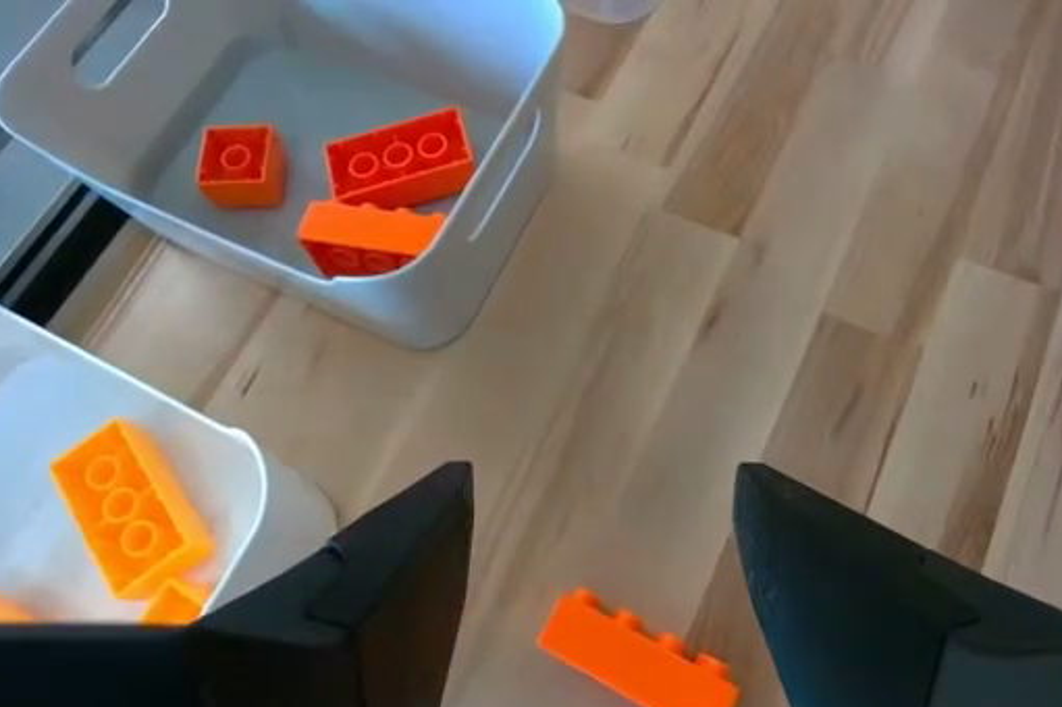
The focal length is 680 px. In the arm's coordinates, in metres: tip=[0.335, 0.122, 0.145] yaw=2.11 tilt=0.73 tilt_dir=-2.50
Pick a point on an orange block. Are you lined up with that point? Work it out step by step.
Orange block: at (636, 664)
Spot straight below the gripper: (619, 584)
Offset right in the picture ≈ 0.006 m
Offset up in the picture ≈ -0.028 m
Picture right, in the arm's axes = (cos(yaw), sin(yaw)) = (cos(2.11), sin(2.11)) = (-0.513, 0.858)
Picture up, in the arm's axes = (-sin(yaw), cos(yaw)) = (-0.858, -0.513)
Move = offset right × picture right + offset up × picture up = 0.006 × (-0.513, 0.858) + (-0.028) × (-0.858, -0.513) = (0.021, 0.020) m
Goal = tip + move = (0.335, 0.122) + (0.021, 0.020) = (0.356, 0.142) m
Distance to move = √(0.021² + 0.020²) = 0.029 m
Lined up (within 0.02 m)? 0.029 ≥ 0.02, so no
